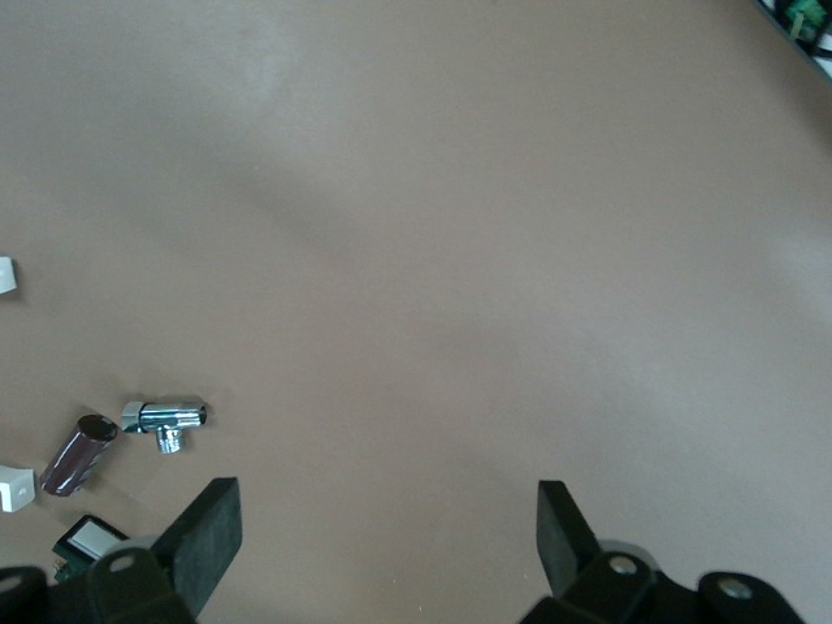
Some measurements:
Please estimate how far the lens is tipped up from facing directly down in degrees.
11
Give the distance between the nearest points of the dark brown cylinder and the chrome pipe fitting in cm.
1.5
